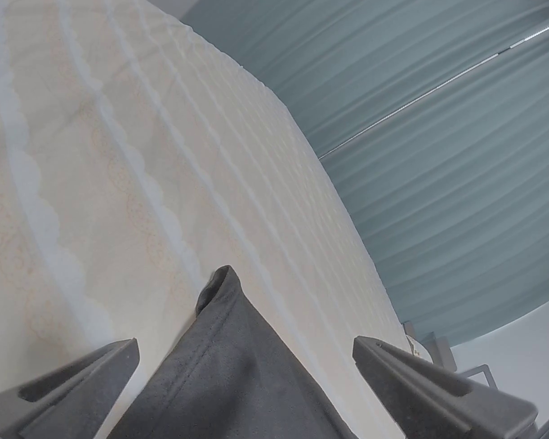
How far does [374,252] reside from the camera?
1486 millimetres

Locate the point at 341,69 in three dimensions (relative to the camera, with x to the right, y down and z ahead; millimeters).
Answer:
(433, -931, 1307)

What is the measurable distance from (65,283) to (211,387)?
9.2 cm

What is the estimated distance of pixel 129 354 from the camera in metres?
0.077

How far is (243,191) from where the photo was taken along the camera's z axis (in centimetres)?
27.8

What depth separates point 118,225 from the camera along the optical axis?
11.9 centimetres

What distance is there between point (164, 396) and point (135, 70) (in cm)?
29.0

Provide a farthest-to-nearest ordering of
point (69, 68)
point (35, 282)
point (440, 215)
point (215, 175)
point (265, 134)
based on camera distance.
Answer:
point (440, 215) > point (265, 134) > point (215, 175) > point (69, 68) > point (35, 282)

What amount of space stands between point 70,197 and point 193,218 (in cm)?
9.4

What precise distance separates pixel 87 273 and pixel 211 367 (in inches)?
3.31

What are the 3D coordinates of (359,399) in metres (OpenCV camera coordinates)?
(0.138, 0.271, 0.292)

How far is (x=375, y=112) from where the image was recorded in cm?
130.6

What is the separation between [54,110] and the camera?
0.339ft

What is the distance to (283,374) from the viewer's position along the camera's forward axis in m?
0.157

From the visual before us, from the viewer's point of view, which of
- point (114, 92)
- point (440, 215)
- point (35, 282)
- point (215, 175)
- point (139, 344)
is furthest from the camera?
point (440, 215)

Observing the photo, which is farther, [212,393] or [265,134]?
[265,134]

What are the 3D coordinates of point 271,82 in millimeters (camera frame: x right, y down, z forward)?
(-3, -926, 1462)

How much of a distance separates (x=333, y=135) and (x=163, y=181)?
1.417 meters

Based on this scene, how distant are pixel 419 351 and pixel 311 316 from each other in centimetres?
130.3

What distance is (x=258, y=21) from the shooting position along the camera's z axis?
1370 millimetres

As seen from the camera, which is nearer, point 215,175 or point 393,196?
point 215,175

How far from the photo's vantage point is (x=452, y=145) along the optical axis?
1.199m

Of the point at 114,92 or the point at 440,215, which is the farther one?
the point at 440,215
